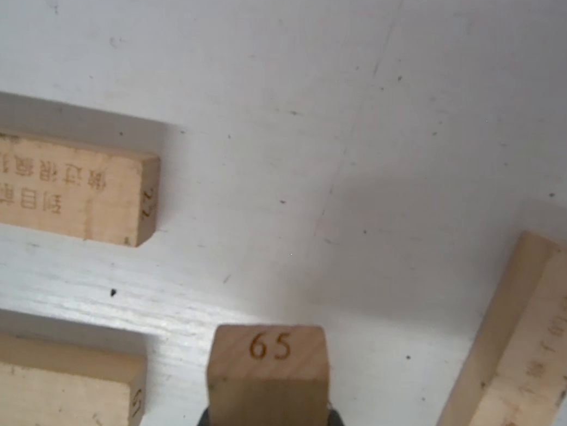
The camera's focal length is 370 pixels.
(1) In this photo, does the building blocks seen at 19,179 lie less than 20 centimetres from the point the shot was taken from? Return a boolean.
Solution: true
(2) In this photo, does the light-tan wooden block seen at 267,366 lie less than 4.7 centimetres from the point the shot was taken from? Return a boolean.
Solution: false
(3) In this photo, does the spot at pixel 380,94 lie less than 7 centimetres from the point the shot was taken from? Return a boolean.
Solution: false
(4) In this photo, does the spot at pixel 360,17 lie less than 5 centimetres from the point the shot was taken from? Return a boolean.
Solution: false
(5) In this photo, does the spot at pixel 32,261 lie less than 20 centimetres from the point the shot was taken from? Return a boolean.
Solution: true
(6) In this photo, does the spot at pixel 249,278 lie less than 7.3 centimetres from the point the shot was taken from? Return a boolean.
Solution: false
